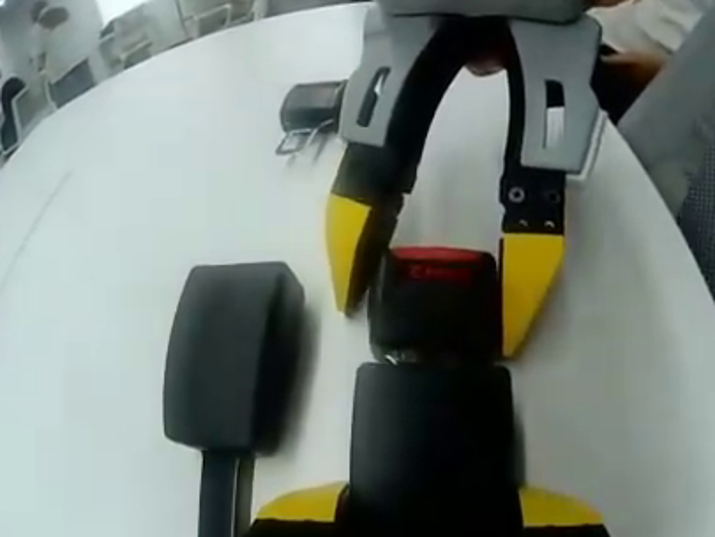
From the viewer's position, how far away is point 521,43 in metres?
0.111

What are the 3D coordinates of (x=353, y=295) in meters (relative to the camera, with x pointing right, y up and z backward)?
(-0.002, -0.012, -0.161)

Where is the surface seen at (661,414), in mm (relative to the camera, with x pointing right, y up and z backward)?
(123, -58, -107)

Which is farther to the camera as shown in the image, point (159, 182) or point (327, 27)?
point (327, 27)

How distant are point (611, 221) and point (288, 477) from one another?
20.6 centimetres

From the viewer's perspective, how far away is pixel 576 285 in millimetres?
152

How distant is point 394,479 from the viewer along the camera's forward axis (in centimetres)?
8.9

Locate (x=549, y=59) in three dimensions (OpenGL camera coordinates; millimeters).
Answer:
(64, 79, -107)

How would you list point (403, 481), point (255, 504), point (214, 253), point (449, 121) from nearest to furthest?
point (403, 481) → point (255, 504) → point (214, 253) → point (449, 121)

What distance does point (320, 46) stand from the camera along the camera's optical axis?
1.319 ft

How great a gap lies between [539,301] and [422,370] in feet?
0.169

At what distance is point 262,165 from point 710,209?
29.9 centimetres

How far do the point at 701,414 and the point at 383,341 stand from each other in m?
0.145

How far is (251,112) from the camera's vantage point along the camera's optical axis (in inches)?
12.03

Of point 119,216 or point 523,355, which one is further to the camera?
point 119,216

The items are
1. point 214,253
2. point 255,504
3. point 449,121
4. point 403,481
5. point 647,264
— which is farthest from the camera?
point 449,121

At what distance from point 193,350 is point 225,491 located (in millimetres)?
54

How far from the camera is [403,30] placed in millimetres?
132

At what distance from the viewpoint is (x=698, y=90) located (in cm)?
16.2

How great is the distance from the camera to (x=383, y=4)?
0.124 metres

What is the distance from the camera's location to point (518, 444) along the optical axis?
0.115m

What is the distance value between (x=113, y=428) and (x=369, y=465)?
0.138 metres
